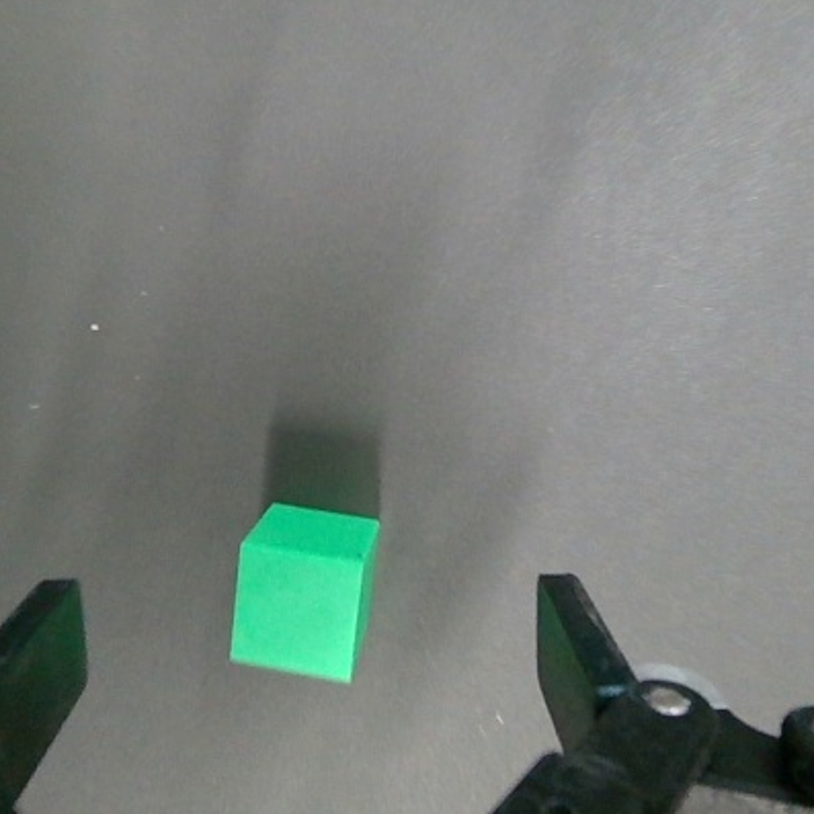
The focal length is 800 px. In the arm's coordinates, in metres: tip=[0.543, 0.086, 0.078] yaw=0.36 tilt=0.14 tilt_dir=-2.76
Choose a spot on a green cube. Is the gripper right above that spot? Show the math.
Green cube: pixel (304, 558)
Spot straight below the gripper: (360, 526)
Gap right in the picture: about -0.013 m
Gap up in the picture: about -0.004 m
Picture right, in the arm's axes = (cos(yaw), sin(yaw)) = (cos(0.36), sin(0.36)) = (0.936, 0.352)
Picture up, in the arm's axes = (-sin(yaw), cos(yaw)) = (-0.352, 0.936)
Move = gap right * picture right + gap up * picture up = -0.013 * (0.936, 0.352) + (-0.004) * (-0.352, 0.936) = (-0.011, -0.008) m
New position = tip + move = (0.543, 0.086) + (-0.011, -0.008) = (0.532, 0.078) m
Distance to move = sqrt((-0.011)^2 + (-0.008)^2) = 0.014 m
Lined up (within 0.02 m)? 0.014 < 0.02, so yes
